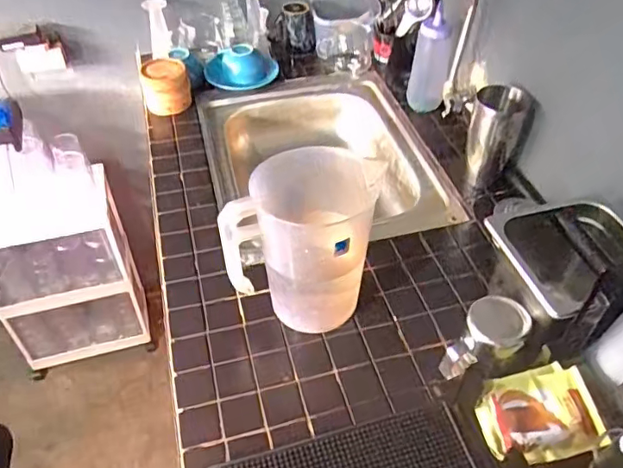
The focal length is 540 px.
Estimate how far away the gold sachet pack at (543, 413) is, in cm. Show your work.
Opposite edges: (481, 431), (593, 399)
Actual size ≈ 12.7 cm
Size in pixels = √((593 − 481)² + (431 − 399)²) = 116 px
Depth = focal length × actual size / size in pixels = 540 × 12.7 / 116 = 59.1 cm
